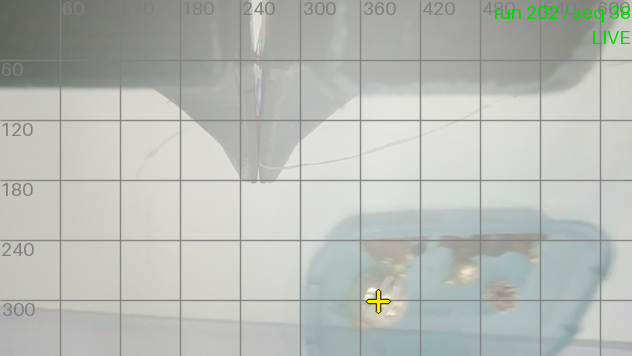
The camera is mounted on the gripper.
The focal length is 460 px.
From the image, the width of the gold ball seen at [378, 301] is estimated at 8 centimeters.
